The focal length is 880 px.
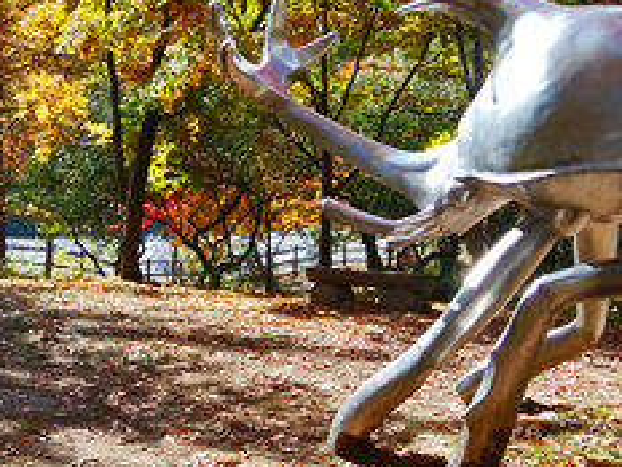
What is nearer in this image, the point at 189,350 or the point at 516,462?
the point at 516,462

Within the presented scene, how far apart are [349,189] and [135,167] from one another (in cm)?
414

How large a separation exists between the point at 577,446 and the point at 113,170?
1489cm

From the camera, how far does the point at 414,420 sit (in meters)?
5.77

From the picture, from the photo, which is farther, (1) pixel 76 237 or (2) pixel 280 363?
(1) pixel 76 237

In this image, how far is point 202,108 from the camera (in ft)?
50.0

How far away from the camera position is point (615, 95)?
3877 millimetres

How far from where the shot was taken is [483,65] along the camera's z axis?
42.3 feet

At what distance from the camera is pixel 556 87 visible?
3.96 meters

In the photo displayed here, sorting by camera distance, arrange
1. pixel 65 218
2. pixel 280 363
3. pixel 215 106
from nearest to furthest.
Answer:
pixel 280 363 < pixel 215 106 < pixel 65 218

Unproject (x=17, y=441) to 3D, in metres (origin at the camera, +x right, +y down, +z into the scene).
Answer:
(-1.71, 1.21, 5.04)

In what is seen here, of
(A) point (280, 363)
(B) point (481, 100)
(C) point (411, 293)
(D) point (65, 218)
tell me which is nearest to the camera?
(B) point (481, 100)

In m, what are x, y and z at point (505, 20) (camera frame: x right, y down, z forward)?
(0.93, -1.05, 4.49)

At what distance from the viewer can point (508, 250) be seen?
14.1ft

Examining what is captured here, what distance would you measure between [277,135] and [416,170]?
37.3 ft

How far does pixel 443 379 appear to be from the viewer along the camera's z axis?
7.05 metres

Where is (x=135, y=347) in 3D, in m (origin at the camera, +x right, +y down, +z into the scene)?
(-1.58, 1.01, 7.82)

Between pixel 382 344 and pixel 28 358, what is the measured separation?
3.36 meters

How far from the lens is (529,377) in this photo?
428 cm

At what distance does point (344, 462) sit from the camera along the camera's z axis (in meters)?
4.88

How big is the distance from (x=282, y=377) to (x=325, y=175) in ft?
22.2

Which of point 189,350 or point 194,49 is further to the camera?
point 194,49

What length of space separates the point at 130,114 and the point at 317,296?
6.46 meters
